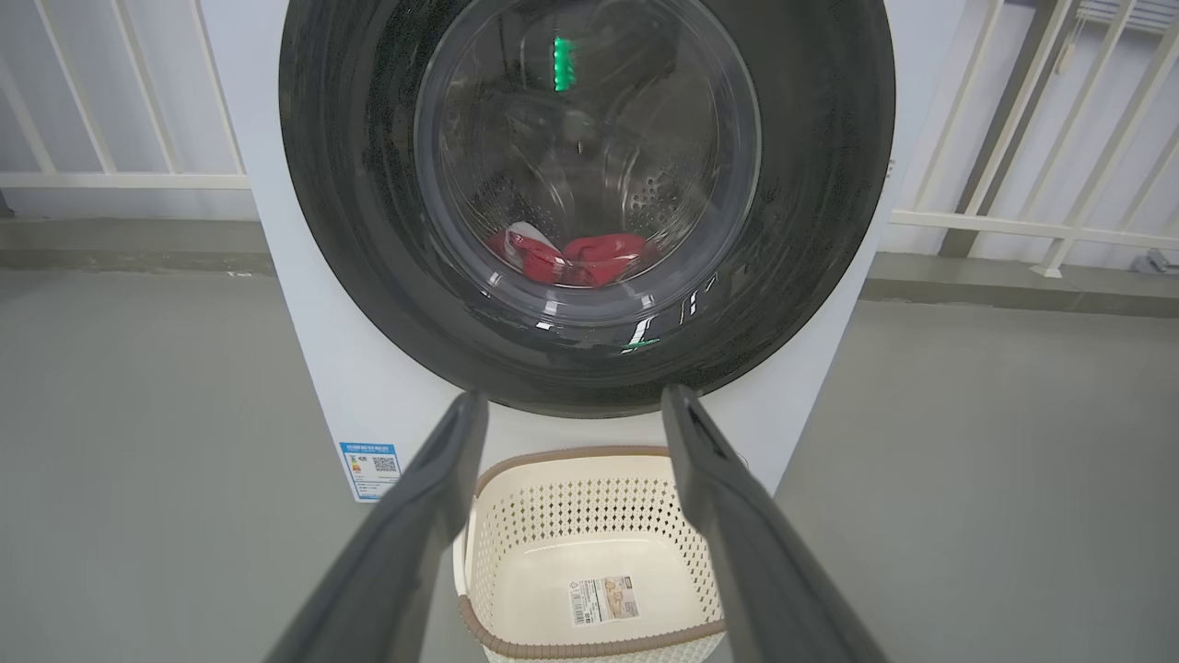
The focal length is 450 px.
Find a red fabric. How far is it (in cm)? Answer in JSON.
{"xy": [600, 254], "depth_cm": 52.0}
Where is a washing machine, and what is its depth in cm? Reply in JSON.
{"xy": [575, 182], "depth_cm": 47.4}
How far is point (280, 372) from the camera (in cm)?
87.3
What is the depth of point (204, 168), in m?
1.14
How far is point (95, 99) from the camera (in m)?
1.03
